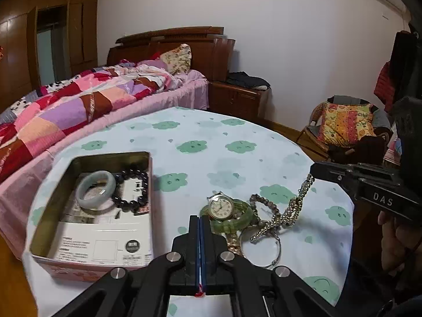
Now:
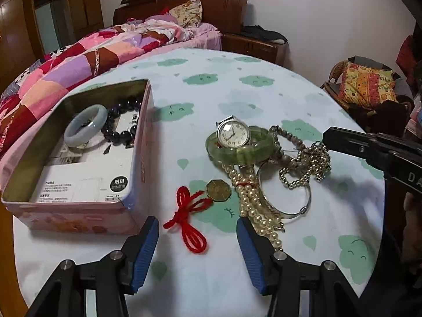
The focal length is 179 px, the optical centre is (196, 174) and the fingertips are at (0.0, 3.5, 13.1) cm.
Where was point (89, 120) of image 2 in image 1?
[96, 182]
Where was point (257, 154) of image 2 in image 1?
[239, 225]
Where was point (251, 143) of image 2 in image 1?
[235, 214]
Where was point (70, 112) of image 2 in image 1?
[78, 171]
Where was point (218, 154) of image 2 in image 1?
[209, 225]
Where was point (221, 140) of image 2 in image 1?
[211, 212]
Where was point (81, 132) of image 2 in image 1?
[94, 197]
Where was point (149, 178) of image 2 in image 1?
[155, 242]
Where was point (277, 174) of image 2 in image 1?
[254, 235]
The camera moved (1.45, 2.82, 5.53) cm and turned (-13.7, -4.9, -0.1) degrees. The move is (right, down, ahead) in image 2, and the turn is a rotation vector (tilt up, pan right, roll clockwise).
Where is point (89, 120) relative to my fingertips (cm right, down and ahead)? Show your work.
Same point in image 1: (96, 182)
Lens distortion: too large to triangulate
Estimated depth: about 22.4 cm
Right of the camera: about -16.1 cm
Down from the camera: about -8.1 cm
Offset = (right, down, depth) - fingertips = (-16.1, -8.1, 22.4) - (0.0, 3.5, 13.1) = (-16.1, -11.6, 9.3) cm
Would closing now pinch that exact spot? no
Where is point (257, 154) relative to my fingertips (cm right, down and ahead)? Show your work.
Same point in image 1: (239, 225)
Lens distortion: too large to triangulate
Estimated depth: about 14.8 cm
Right of the camera: about 5.3 cm
Down from the camera: about -1.7 cm
Offset = (right, down, depth) - fingertips = (5.3, -1.7, 14.8) - (0.0, 3.5, 13.1) = (5.3, -5.2, 1.7) cm
Would closing now pinch that exact spot? no
